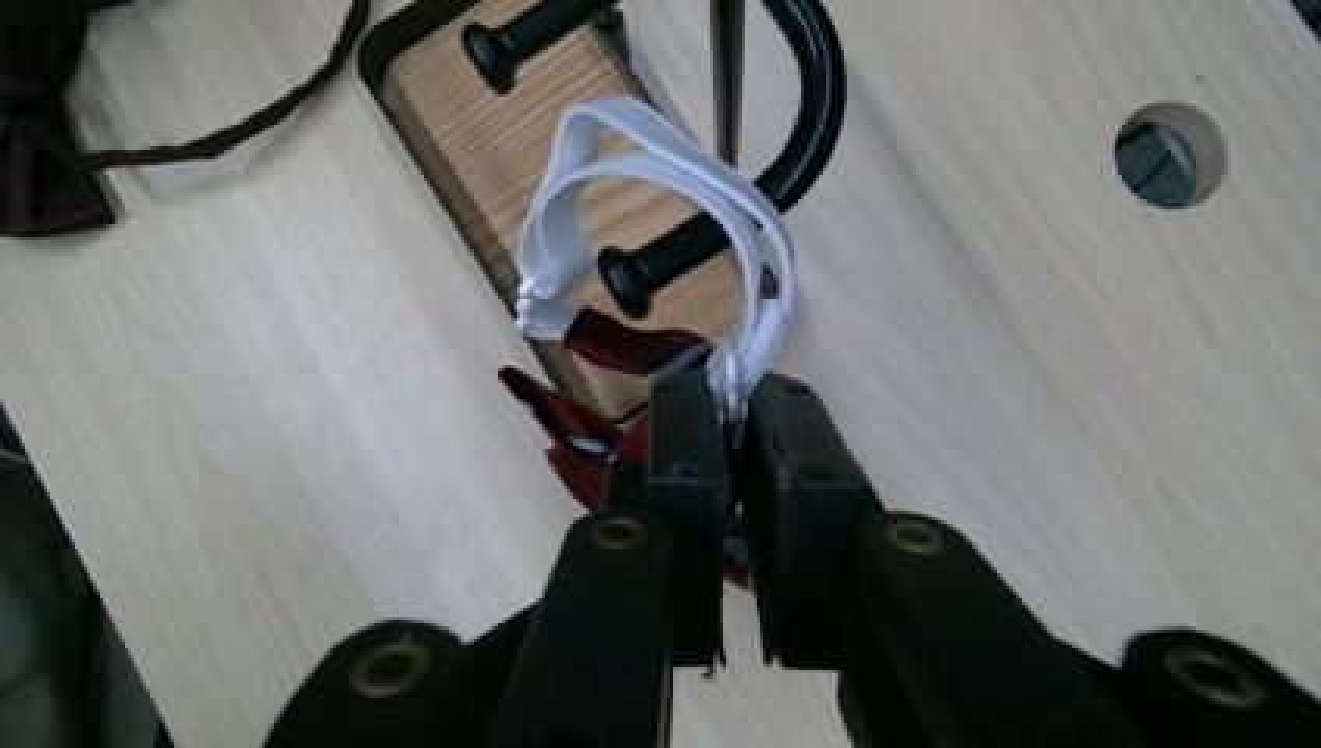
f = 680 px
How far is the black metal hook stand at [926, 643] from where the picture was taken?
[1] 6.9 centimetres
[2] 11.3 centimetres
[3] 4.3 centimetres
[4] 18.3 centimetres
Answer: 1
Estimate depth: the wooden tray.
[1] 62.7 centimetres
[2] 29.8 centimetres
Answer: 2
